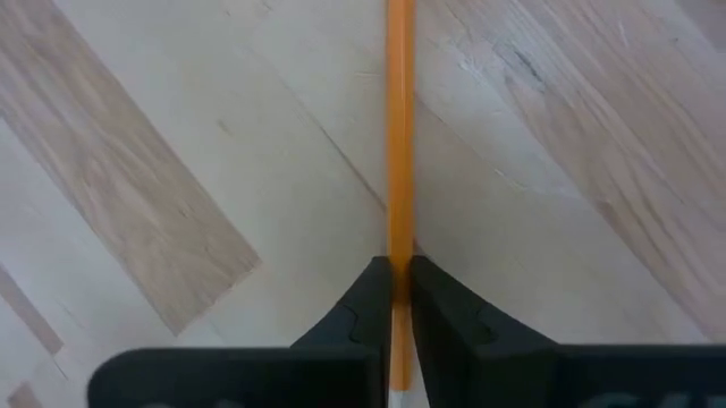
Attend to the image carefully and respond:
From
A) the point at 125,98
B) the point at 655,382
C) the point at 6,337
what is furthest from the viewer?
the point at 6,337

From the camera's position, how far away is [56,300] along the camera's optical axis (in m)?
0.132

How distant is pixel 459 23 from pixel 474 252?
0.198 feet

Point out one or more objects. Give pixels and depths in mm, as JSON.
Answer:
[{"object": "orange pencil", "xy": [397, 136], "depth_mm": 99}]

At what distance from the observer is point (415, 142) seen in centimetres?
10.0

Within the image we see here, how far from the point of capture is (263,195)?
111mm

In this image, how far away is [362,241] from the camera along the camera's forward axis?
0.351 ft

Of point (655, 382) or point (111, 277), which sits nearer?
point (655, 382)

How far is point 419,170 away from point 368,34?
1.54 inches

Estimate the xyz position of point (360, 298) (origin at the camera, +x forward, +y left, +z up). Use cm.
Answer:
(7.7, 0.1, -1.9)

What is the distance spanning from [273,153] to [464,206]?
0.186 feet

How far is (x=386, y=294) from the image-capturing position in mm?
81

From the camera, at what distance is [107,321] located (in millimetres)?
128

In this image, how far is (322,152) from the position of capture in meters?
0.105

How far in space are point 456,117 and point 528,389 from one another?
0.228 ft

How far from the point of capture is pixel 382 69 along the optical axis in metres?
0.099

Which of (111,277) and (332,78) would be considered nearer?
(332,78)

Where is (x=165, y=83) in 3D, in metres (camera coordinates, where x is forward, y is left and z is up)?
(0.112, 0.061, 0.038)
